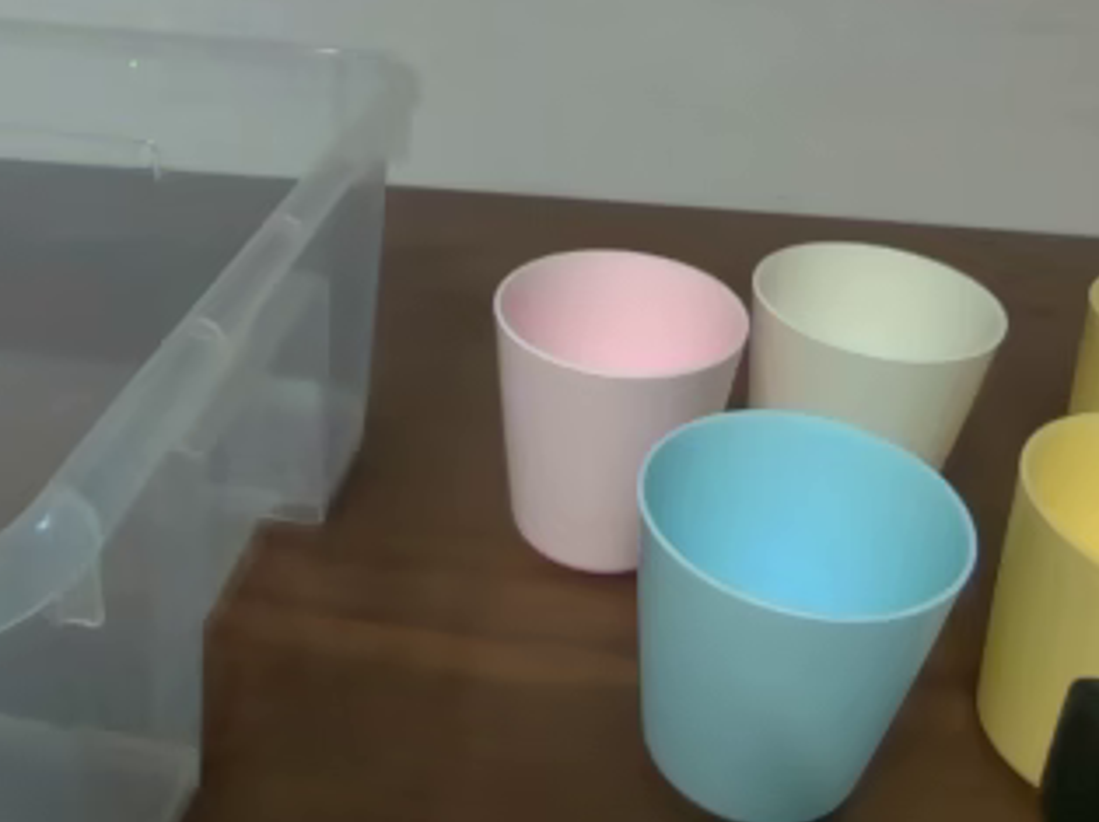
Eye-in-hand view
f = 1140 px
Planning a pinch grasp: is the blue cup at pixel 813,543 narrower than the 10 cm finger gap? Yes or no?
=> Yes
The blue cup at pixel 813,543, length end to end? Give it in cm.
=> around 10.1 cm
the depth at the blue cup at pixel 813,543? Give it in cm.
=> 30.7 cm.
